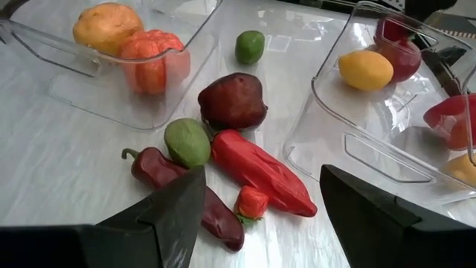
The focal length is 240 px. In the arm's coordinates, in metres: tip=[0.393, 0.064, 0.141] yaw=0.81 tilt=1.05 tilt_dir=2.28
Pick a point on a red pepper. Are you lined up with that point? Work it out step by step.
Red pepper: at (260, 170)
Where the gripper would land, going straight down: (225, 252)
Error right in the image: about 0.028 m
Error up in the image: about 0.069 m
Image right, in the arm's axes = (cos(yaw), sin(yaw)) = (cos(0.81), sin(0.81)) = (0.689, 0.724)
Image up, in the arm's axes = (-sin(yaw), cos(yaw)) = (-0.724, 0.689)
Move = error right * image right + error up * image up = 0.028 * (0.689, 0.724) + 0.069 * (-0.724, 0.689) = (-0.031, 0.068) m
Goal = tip + move = (0.393, 0.064) + (-0.031, 0.068) = (0.362, 0.132) m
Length of the move = sqrt((-0.031)^2 + 0.068^2) = 0.075 m
Lined up (within 0.02 m)? 0.075 >= 0.02, so no
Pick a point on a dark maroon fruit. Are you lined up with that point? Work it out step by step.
Dark maroon fruit: at (232, 100)
Where the gripper would land, going straight down: (225, 252)
Error right in the image: about -0.006 m (as if seen from straight overhead; perspective puts the point's pixel right of the landing spot)
Error up in the image: about 0.130 m
Image right, in the arm's axes = (cos(yaw), sin(yaw)) = (cos(0.81), sin(0.81)) = (0.689, 0.724)
Image up, in the arm's axes = (-sin(yaw), cos(yaw)) = (-0.724, 0.689)
Move = error right * image right + error up * image up = -0.006 * (0.689, 0.724) + 0.130 * (-0.724, 0.689) = (-0.098, 0.085) m
Goal = tip + move = (0.393, 0.064) + (-0.098, 0.085) = (0.295, 0.149) m
Length of the move = sqrt((-0.098)^2 + 0.085^2) = 0.130 m
Lined up (within 0.02 m)? 0.130 >= 0.02, so no
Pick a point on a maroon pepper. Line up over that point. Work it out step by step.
Maroon pepper: at (219, 218)
Where the gripper would land, going straight down: (225, 252)
Error right in the image: about -0.011 m
Error up in the image: about 0.020 m
Image right, in the arm's axes = (cos(yaw), sin(yaw)) = (cos(0.81), sin(0.81)) = (0.689, 0.724)
Image up, in the arm's axes = (-sin(yaw), cos(yaw)) = (-0.724, 0.689)
Move = error right * image right + error up * image up = -0.011 * (0.689, 0.724) + 0.020 * (-0.724, 0.689) = (-0.022, 0.006) m
Goal = tip + move = (0.393, 0.064) + (-0.022, 0.006) = (0.371, 0.070) m
Length of the move = sqrt((-0.022)^2 + 0.006^2) = 0.023 m
Lined up already (within 0.02 m)? 0.023 >= 0.02, so no
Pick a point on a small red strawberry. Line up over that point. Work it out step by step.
Small red strawberry: at (251, 202)
Where the gripper would land, going straight down: (225, 252)
Error right in the image: about 0.019 m
Error up in the image: about 0.038 m
Image right, in the arm's axes = (cos(yaw), sin(yaw)) = (cos(0.81), sin(0.81)) = (0.689, 0.724)
Image up, in the arm's axes = (-sin(yaw), cos(yaw)) = (-0.724, 0.689)
Move = error right * image right + error up * image up = 0.019 * (0.689, 0.724) + 0.038 * (-0.724, 0.689) = (-0.014, 0.040) m
Goal = tip + move = (0.393, 0.064) + (-0.014, 0.040) = (0.379, 0.104) m
Length of the move = sqrt((-0.014)^2 + 0.040^2) = 0.042 m
Lined up already (within 0.02 m)? 0.042 >= 0.02, so no
